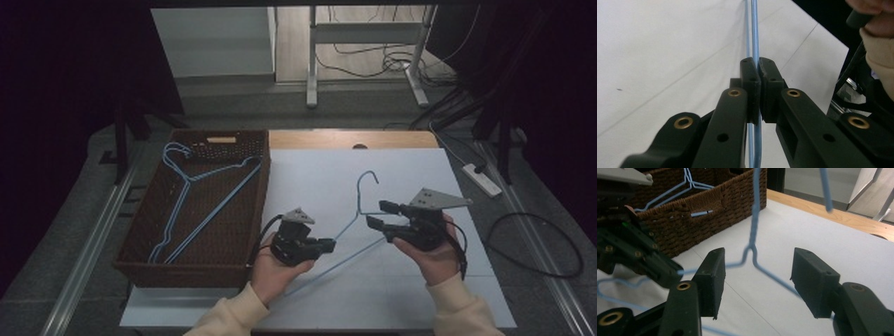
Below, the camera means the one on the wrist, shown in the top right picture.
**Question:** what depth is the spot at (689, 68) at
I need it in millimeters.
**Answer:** 200 mm

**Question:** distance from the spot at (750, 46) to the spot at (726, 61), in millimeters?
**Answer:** 60 mm

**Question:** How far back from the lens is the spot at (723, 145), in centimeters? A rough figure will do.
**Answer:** 5 cm

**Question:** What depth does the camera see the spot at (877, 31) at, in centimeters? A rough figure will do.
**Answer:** 19 cm

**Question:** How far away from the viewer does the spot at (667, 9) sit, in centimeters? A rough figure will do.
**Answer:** 23 cm

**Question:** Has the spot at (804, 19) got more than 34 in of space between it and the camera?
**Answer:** no

